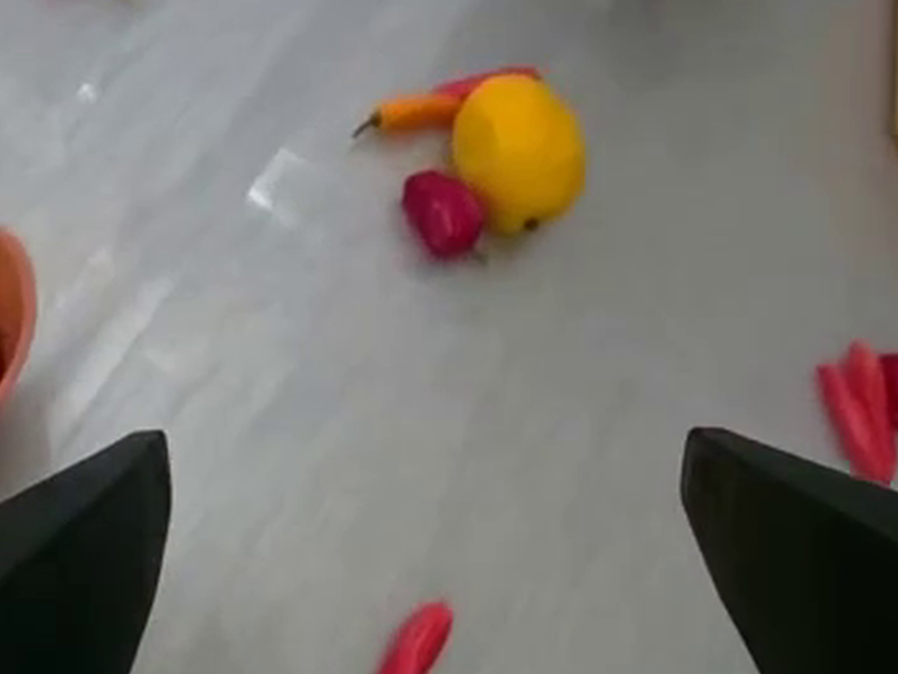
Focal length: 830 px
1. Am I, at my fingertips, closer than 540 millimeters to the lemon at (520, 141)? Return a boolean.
true
